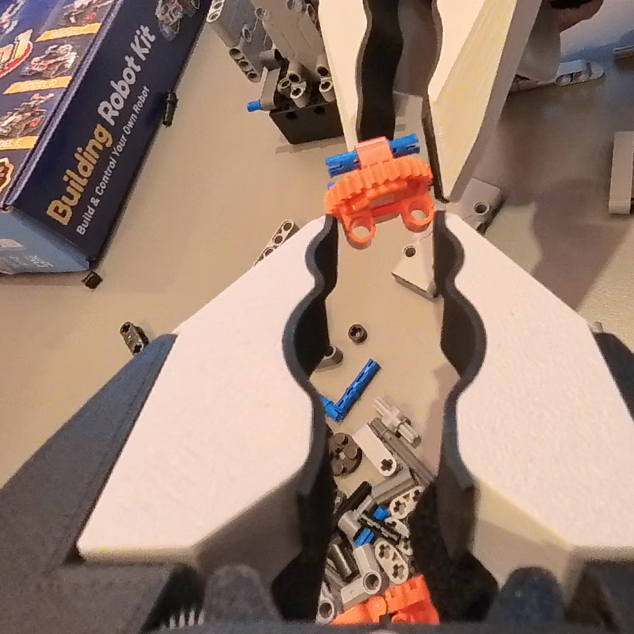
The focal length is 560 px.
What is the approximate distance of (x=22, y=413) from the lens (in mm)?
320

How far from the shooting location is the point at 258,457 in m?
0.08

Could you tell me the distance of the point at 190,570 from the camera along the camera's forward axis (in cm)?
6.7

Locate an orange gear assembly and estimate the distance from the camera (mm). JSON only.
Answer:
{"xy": [378, 189], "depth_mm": 135}

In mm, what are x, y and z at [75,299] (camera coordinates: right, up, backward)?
(-132, 12, -340)

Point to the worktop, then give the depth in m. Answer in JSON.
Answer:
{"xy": [22, 334], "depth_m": 0.348}

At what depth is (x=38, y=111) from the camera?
32.3cm

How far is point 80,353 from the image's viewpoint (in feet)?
1.05

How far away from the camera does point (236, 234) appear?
11.99 inches

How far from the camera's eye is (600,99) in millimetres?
235

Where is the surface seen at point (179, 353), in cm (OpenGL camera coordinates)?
(-2.1, -0.5, -9.4)

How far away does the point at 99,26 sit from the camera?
13.33 inches
